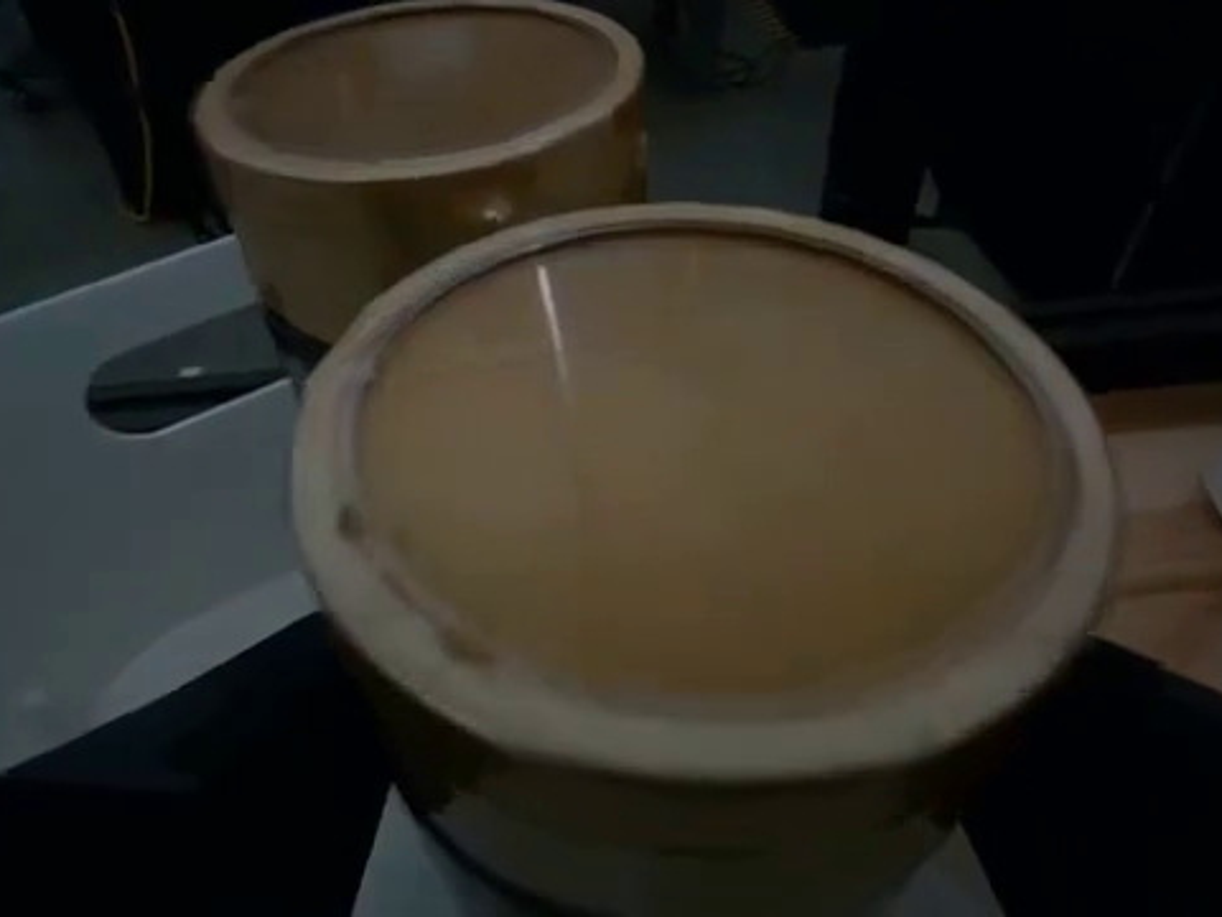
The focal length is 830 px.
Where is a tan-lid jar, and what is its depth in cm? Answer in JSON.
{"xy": [706, 513], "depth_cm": 7.8}
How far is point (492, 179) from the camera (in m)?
0.10
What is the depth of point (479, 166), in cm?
9.9
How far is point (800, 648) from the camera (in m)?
0.07
